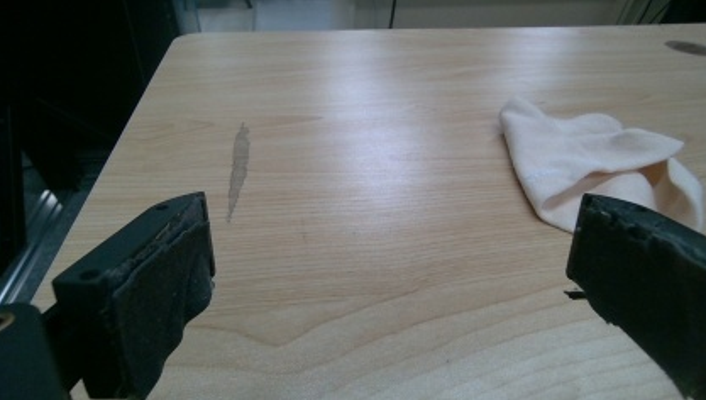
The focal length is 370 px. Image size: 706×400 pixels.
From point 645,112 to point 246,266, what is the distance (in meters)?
0.31

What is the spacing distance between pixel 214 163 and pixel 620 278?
0.19m

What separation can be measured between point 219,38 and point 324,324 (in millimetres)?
332

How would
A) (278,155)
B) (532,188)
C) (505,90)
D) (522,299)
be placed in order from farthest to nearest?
(505,90)
(278,155)
(532,188)
(522,299)

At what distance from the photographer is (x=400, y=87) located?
0.967 ft

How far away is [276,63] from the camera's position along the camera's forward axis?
32.2 centimetres

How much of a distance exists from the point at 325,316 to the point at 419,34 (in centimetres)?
35.2

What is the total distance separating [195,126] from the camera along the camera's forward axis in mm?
237

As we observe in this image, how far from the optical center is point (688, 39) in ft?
1.41

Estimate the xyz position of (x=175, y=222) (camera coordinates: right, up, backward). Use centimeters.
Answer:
(-3.7, -0.5, -7.5)

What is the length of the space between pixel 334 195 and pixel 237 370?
0.313ft

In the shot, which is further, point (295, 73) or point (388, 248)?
point (295, 73)

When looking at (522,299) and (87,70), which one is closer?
(522,299)

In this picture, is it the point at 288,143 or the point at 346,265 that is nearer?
the point at 346,265

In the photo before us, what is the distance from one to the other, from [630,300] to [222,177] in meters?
0.18

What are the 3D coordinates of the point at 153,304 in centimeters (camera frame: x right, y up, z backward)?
(-3.6, -1.9, -6.6)

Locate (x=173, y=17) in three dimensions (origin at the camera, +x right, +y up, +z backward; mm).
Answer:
(-567, 576, -1153)

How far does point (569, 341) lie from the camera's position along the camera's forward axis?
13.5 centimetres

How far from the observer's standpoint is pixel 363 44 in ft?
1.20

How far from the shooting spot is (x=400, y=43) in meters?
0.38

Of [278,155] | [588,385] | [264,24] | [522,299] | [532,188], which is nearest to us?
[588,385]

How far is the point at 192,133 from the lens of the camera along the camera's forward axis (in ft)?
0.76

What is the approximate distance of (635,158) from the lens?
19.6 cm
